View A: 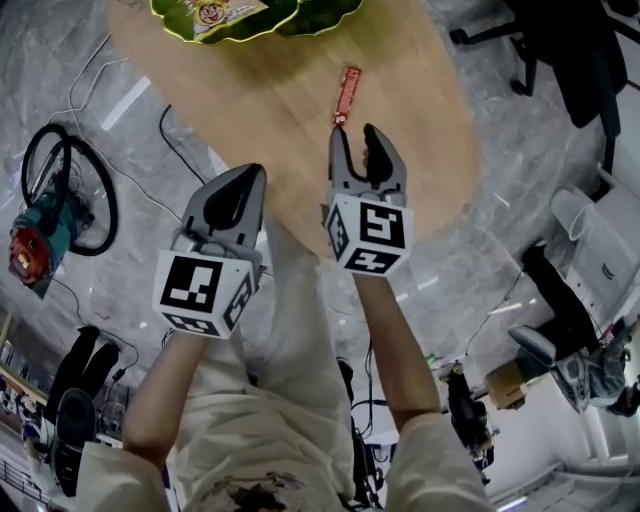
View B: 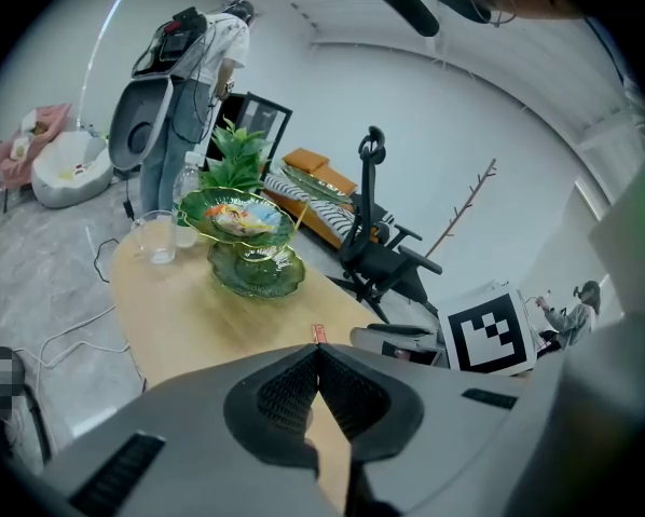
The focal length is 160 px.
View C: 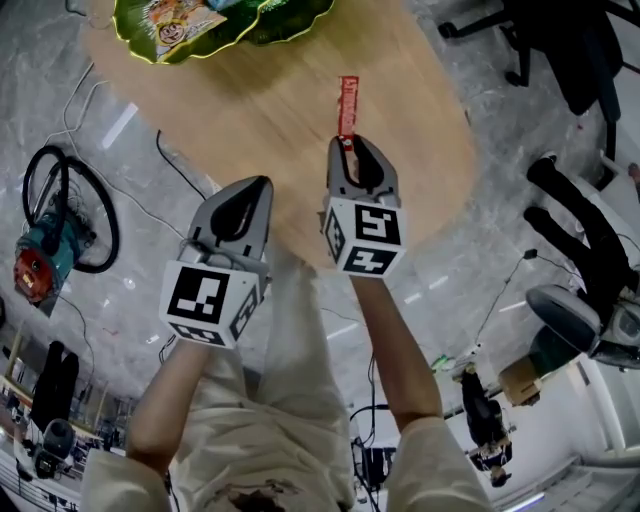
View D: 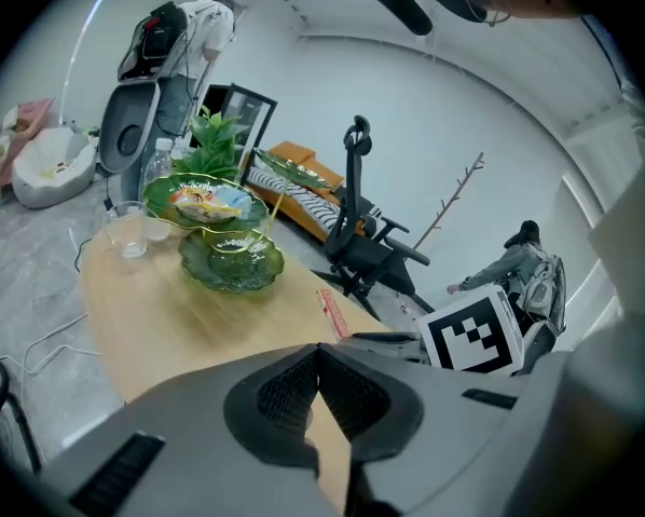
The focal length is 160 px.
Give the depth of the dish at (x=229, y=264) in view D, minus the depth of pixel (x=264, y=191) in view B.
-1.50m.
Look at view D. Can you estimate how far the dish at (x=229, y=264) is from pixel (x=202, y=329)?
0.18m.
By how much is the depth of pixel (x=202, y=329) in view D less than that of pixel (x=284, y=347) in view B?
0.06m.
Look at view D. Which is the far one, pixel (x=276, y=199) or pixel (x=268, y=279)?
Pixel (x=276, y=199).
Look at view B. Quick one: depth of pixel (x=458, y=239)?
1.46m.
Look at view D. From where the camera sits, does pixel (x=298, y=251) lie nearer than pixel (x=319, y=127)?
Yes.
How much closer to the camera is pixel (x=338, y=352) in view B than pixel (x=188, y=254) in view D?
0.20m.
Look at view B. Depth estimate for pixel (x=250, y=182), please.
0.36m.
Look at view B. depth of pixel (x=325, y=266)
1.51m.
